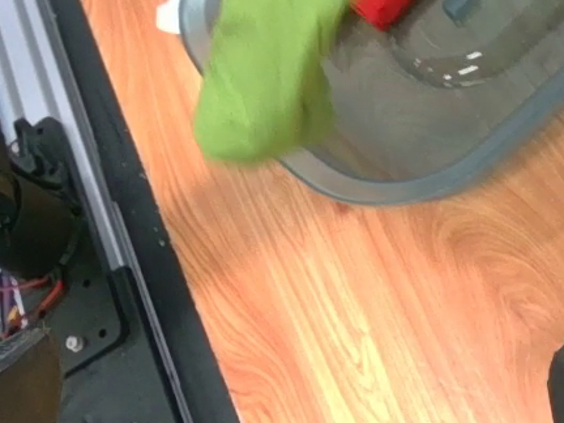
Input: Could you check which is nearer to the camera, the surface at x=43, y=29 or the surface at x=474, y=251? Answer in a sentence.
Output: The surface at x=474, y=251 is in front.
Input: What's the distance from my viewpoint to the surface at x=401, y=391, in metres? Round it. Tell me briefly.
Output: Estimated at 0.45 m.
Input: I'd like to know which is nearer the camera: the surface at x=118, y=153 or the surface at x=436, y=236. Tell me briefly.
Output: Closer: the surface at x=436, y=236
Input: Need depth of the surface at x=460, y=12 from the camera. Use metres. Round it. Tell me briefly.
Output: 0.51 m, roughly.
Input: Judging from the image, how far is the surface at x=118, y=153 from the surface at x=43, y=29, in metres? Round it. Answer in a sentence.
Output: I get 0.15 m.
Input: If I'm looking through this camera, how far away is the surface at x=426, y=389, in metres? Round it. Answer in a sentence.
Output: The camera is 0.45 m from the surface at x=426, y=389.
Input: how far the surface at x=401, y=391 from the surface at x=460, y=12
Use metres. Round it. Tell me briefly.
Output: roughly 0.23 m
